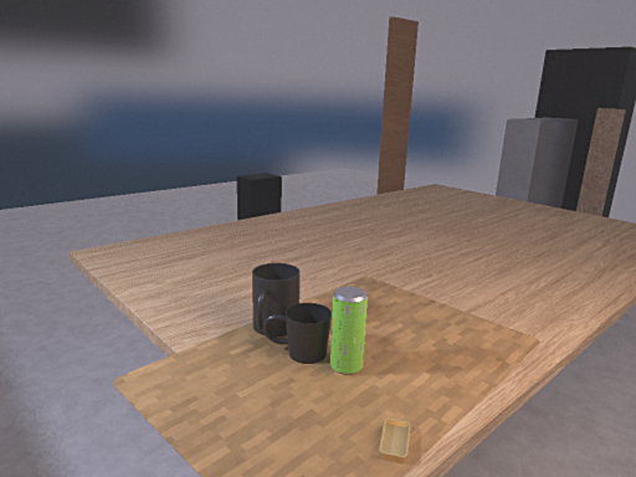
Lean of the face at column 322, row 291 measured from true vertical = 89 deg
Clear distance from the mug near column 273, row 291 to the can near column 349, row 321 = 11 centimeters
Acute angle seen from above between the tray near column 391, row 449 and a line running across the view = 75 deg
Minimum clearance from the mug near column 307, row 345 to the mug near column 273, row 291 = 1 centimeter
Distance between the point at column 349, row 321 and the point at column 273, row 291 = 17 centimeters
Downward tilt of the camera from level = 18 deg
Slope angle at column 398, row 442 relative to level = 0 deg
